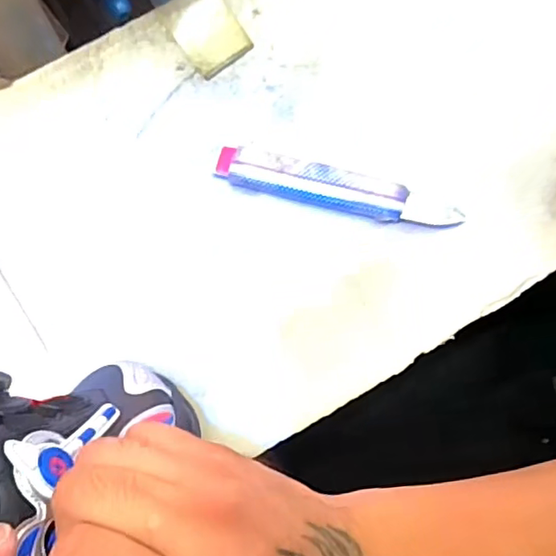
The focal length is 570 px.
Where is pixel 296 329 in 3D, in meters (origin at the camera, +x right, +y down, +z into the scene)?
(0.012, 0.034, 0.370)

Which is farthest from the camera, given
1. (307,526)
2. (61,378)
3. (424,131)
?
(424,131)

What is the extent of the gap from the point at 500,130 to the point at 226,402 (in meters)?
0.26

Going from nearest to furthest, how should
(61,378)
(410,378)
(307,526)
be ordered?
1. (307,526)
2. (61,378)
3. (410,378)

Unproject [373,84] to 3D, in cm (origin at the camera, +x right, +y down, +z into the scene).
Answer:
(6.5, -13.3, 39.0)

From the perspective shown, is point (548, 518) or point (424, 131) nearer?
point (548, 518)

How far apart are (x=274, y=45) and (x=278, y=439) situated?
26.7 cm

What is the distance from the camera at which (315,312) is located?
0.37m

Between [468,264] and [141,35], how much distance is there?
0.898 feet

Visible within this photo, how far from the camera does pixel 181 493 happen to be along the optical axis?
0.642ft

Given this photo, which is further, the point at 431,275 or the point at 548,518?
the point at 431,275

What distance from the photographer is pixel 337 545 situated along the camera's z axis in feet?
0.70

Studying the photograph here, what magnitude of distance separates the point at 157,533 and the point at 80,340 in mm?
205

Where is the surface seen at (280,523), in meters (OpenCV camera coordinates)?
(0.001, 0.087, 0.201)

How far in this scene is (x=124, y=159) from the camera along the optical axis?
38.0 cm

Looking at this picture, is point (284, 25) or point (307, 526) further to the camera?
point (284, 25)

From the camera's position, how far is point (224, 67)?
39.3 cm

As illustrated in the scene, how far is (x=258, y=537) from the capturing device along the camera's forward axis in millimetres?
187

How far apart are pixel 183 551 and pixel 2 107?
1.043 ft

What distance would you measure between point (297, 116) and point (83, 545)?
296 millimetres

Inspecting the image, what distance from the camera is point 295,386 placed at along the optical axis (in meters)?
0.37

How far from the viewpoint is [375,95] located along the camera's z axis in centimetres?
38.9

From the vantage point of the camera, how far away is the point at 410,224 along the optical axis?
38.0 centimetres
